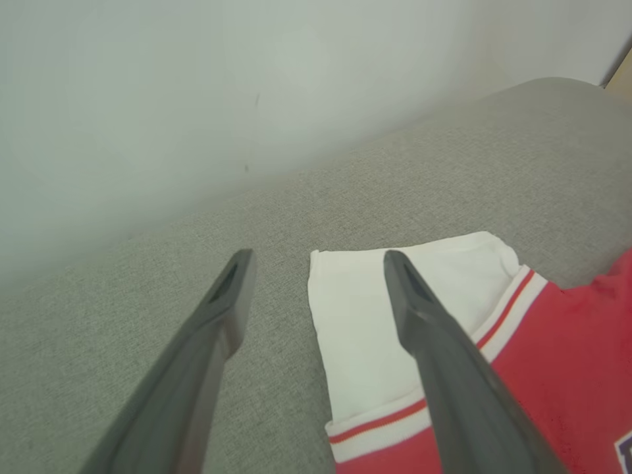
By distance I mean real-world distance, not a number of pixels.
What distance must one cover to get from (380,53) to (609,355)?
0.45 metres

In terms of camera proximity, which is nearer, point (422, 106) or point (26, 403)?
point (26, 403)

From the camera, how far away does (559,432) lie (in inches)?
6.72

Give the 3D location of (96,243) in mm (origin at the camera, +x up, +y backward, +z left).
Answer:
(-8, -380, 270)

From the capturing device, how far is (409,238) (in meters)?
0.27

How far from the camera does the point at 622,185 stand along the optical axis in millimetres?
321

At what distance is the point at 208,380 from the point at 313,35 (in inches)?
16.98

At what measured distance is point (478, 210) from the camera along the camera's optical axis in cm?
30.4

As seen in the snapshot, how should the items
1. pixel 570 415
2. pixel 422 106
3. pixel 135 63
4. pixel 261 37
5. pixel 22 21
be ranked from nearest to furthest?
pixel 570 415
pixel 22 21
pixel 135 63
pixel 261 37
pixel 422 106

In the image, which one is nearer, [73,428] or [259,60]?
[73,428]

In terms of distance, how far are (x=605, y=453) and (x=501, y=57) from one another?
70.5 centimetres

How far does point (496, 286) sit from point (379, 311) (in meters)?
0.10

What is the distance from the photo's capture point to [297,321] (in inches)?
8.15

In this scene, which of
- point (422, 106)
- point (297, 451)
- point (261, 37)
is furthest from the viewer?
point (422, 106)

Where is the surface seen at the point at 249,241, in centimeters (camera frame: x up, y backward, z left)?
(-0.4, -26.2, 5.5)

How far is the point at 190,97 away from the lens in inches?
13.90

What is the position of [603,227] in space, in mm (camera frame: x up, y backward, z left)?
(9, -293, -268)

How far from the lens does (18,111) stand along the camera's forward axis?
10.59 inches

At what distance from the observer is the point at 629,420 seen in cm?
17.5

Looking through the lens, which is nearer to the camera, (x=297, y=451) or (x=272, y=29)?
(x=297, y=451)

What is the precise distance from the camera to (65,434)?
152mm

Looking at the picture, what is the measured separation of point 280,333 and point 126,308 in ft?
0.35
